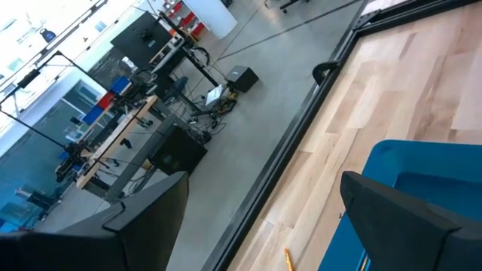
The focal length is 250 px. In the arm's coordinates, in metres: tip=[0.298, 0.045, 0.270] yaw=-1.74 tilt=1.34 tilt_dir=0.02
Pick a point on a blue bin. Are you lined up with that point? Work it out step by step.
Blue bin: pixel (429, 162)
Going straight down, the gripper lands: below the picture
Gap right in the picture ≈ 0.097 m
Gap up in the picture ≈ 0.164 m
Picture right, in the arm's axes = (cos(yaw), sin(yaw)) = (cos(-1.74), sin(-1.74)) = (-0.168, -0.986)
Picture up, in the arm's axes = (-sin(yaw), cos(yaw)) = (0.986, -0.168)
Move = gap right * picture right + gap up * picture up = 0.097 * (-0.168, -0.986) + 0.164 * (0.986, -0.168) = (0.145, -0.123) m
Goal = tip + move = (0.298, 0.045) + (0.145, -0.123) = (0.443, -0.078) m
Distance to move = sqrt(0.145^2 + (-0.123)^2) = 0.190 m
Lined up (within 0.02 m)? 0.190 >= 0.02, so no
